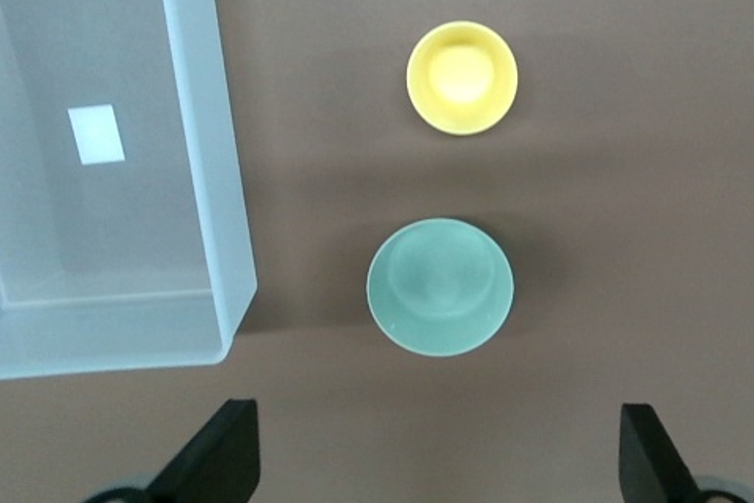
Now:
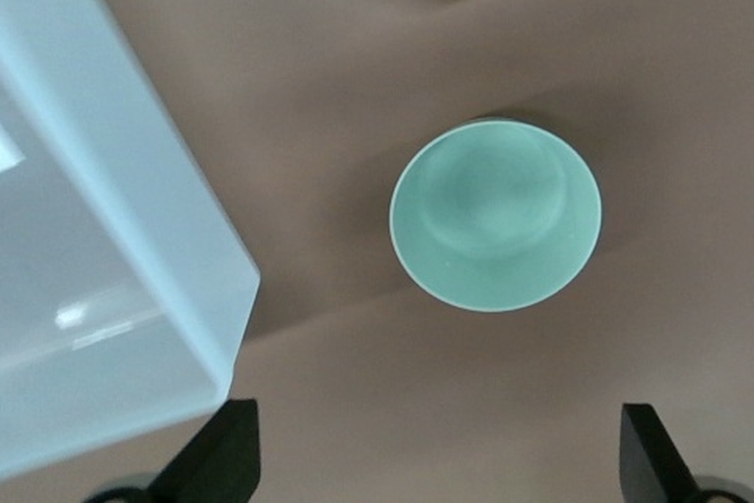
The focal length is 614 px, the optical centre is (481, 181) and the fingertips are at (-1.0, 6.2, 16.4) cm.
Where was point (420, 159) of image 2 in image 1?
[399, 235]
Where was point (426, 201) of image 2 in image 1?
[395, 265]
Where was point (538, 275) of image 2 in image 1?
[458, 336]
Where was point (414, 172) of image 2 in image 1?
[392, 243]
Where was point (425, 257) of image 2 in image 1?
[384, 304]
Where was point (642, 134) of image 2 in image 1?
[552, 258]
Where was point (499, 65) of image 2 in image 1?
[469, 187]
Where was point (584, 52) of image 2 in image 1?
[527, 194]
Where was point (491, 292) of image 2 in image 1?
[423, 340]
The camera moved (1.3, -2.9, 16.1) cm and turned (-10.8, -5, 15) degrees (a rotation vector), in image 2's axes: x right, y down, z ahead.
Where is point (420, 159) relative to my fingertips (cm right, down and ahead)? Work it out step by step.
In image 1: (399, 235)
Lens distortion: small
With the camera's turn undone = (399, 235) rotated by (10.8, 5, -15) degrees = (454, 132)
Disparity in x = 454 - 420 = 34 px
Pixels from centre = 454 - 481 = -27 px
Depth = (focal length * move right - pixels from centre * move ahead) / disparity = (614 * 1.3 - (-27) * 16.1) / 34 = (798.2 - (-434.7)) / 34 = 1232.9 / 34 = 36.3 cm
Right of the camera = (x - centre x) * depth / focal length = (420 - 481) * 36.3 / 614 = -3.6 cm
Down from the camera = (y - centre y) * depth / focal length = (159 - 181) * 36.3 / 614 = -1.3 cm
Offset = (right, down, depth) - fingertips = (-3.6, -1.3, 36.3) - (-1.0, 6.2, 16.4) = (-2.6, -7.5, 19.9) cm
If I closed now, would that point be between the fingertips? no
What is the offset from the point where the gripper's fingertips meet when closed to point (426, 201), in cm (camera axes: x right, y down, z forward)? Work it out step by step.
In image 1: (395, 265)
Lens distortion: small
With the camera's turn undone = (395, 265) rotated by (10.8, 5, -15) degrees = (458, 162)
Disparity in y = 162 - 201 = -39 px
Pixels from centre = 162 - 181 = -19 px
Depth = (focal length * move down - pixels from centre * move ahead) / disparity = (614 * (-2.9) - (-19) * 16.1) / (-39) = (-1780.6 - (-305.9)) / (-39) = -1474.7 / (-39) = 37.8 cm
Right of the camera = (x - centre x) * depth / focal length = (426 - 481) * 37.8 / 614 = -3.4 cm
Down from the camera = (y - centre y) * depth / focal length = (201 - 181) * 37.8 / 614 = 1.2 cm
Offset = (right, down, depth) - fingertips = (-3.4, 1.2, 37.8) - (-1.0, 6.2, 16.4) = (-2.4, -5.0, 21.4) cm
If I closed now, would that point be between the fingertips? no
